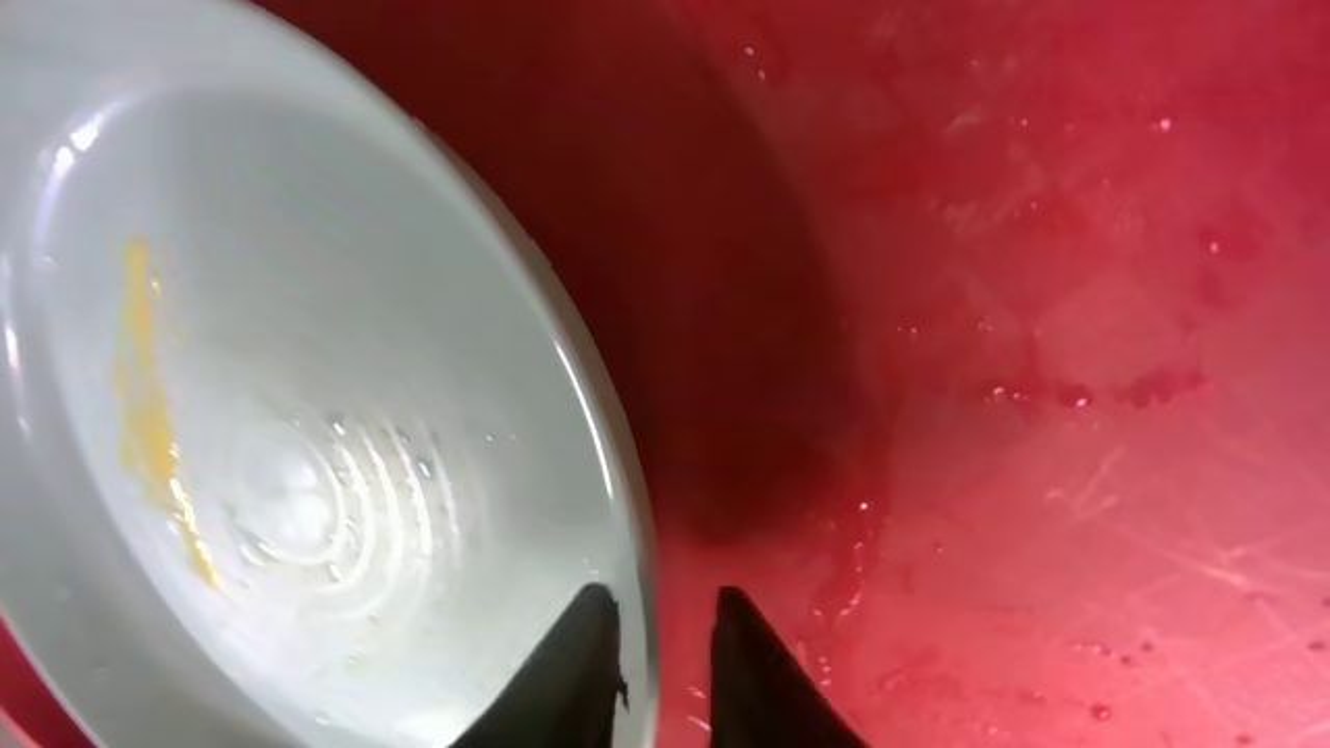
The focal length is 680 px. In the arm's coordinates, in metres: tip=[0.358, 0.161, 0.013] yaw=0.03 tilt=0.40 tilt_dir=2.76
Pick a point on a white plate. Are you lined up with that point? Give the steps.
White plate: at (400, 435)
Going straight down, the gripper lands at: (702, 550)
Offset right in the picture ~ -0.059 m
Offset up in the picture ~ 0.014 m
Picture right, in the arm's axes = (cos(yaw), sin(yaw)) = (cos(0.03), sin(0.03)) = (1.000, 0.030)
Picture up, in the arm's axes = (-sin(yaw), cos(yaw)) = (-0.030, 1.000)
Move = offset right * picture right + offset up * picture up = -0.059 * (1.000, 0.030) + 0.014 * (-0.030, 1.000) = (-0.059, 0.012) m
Target = tip + move = (0.358, 0.161) + (-0.059, 0.012) = (0.299, 0.173) m
Distance to move = sqrt((-0.059)**2 + 0.012**2) = 0.060 m
Lined up (within 0.02 m)? 0.060 >= 0.02, so no
